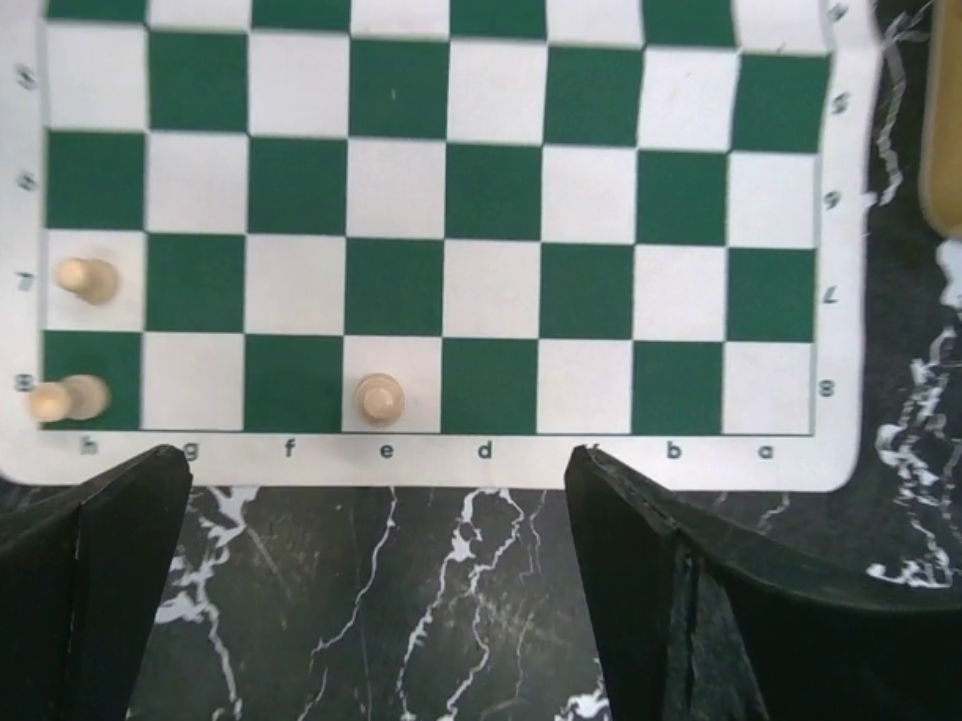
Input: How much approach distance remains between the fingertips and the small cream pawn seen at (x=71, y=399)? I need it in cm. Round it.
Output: about 6 centimetres
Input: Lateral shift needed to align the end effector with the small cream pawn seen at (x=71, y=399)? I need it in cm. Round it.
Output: 10 centimetres left
